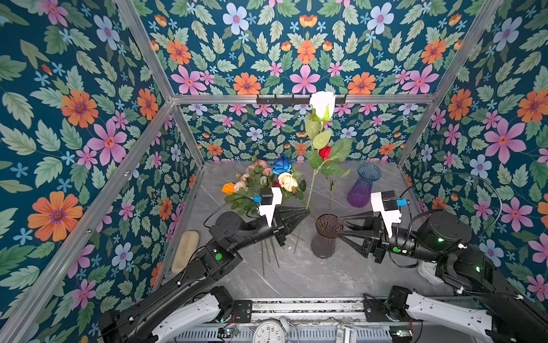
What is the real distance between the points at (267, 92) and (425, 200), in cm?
93.7
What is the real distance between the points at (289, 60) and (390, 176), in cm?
79.7
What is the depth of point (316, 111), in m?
0.414
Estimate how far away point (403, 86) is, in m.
0.915
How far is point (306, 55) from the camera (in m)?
0.814
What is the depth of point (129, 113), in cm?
73.1
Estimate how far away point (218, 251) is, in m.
0.494
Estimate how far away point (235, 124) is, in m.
1.069
